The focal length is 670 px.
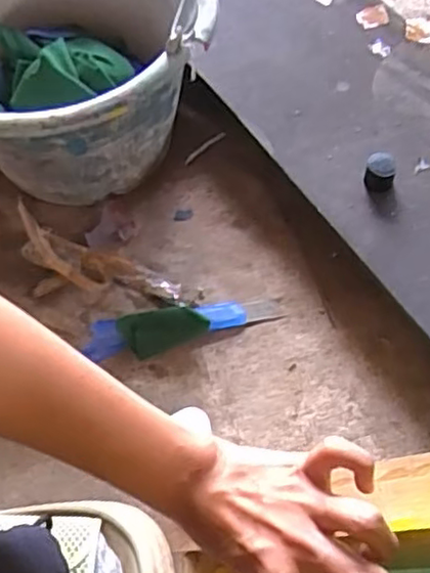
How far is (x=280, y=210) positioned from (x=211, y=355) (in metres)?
0.156

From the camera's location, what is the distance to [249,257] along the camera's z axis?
0.586 meters

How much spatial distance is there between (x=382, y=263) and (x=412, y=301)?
40 millimetres

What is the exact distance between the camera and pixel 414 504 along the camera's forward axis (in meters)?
0.320

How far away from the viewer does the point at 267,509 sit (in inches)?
13.28

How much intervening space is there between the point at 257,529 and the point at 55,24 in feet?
1.634

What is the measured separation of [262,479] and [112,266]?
28.4cm

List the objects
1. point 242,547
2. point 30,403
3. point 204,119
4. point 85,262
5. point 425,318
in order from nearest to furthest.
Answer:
point 30,403 < point 242,547 < point 425,318 < point 85,262 < point 204,119

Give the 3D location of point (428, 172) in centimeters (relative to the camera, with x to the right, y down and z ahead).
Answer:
(18.2, -9.7, 55.5)

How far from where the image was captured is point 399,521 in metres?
0.320

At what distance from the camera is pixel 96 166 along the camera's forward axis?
0.563m

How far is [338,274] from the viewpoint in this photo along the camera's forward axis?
57.2cm

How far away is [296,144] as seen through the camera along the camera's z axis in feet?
1.879

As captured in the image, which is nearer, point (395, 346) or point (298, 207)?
point (395, 346)

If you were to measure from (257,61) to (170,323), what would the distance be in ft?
0.867

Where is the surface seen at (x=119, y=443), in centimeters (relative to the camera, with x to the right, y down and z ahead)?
(-4.6, 7.7, 33.0)

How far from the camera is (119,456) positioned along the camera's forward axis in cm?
33.3

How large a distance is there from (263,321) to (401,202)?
0.152 m

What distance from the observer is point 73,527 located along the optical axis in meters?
0.440

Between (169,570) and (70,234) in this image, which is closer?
(169,570)

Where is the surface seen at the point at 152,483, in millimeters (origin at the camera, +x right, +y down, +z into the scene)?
(-32, 101, 345)

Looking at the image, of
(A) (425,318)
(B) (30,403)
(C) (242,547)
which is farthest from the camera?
(A) (425,318)

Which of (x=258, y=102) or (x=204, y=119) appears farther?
(x=204, y=119)
